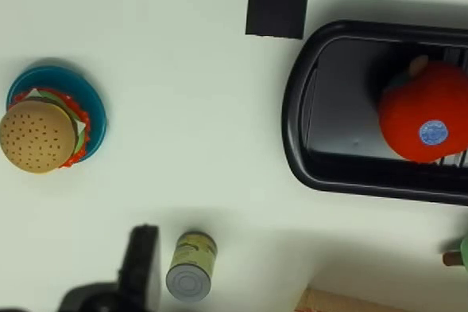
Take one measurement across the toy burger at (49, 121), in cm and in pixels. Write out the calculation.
Real span ~ 9.9 cm
Edge pixels: (36, 66), (61, 167)
Apparent span = sqrt((61 - 36)**2 + (167 - 66)**2) = 104 px
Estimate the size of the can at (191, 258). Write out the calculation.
Real span ~ 7.3 cm
Edge pixels: (184, 301), (197, 231)
Apparent span = sqrt((197 - 184)**2 + (301 - 231)**2) = 71 px
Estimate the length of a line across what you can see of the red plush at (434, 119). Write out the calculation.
Real span ~ 6.9 cm
Edge pixels: (409, 81), (457, 153)
Apparent span = sqrt((457 - 409)**2 + (153 - 81)**2) = 87 px
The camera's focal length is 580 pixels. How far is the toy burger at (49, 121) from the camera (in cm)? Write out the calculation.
Depth = focal length * real span / apparent span = 580 * 9.9 / 104 = 55.2 cm
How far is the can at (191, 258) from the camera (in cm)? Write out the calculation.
Depth = focal length * real span / apparent span = 580 * 7.3 / 71 = 59.6 cm
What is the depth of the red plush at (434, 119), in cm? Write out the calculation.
Depth = focal length * real span / apparent span = 580 * 6.9 / 87 = 46.0 cm
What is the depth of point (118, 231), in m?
0.612
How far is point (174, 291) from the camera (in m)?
0.556
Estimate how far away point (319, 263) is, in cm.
59.8
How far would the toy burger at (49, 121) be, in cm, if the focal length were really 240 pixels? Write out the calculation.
Depth = focal length * real span / apparent span = 240 * 9.9 / 104 = 22.8 cm
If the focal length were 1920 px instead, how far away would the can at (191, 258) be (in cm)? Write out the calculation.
Depth = focal length * real span / apparent span = 1920 * 7.3 / 71 = 197.4 cm
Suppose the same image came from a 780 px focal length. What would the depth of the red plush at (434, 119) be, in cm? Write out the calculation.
Depth = focal length * real span / apparent span = 780 * 6.9 / 87 = 61.9 cm
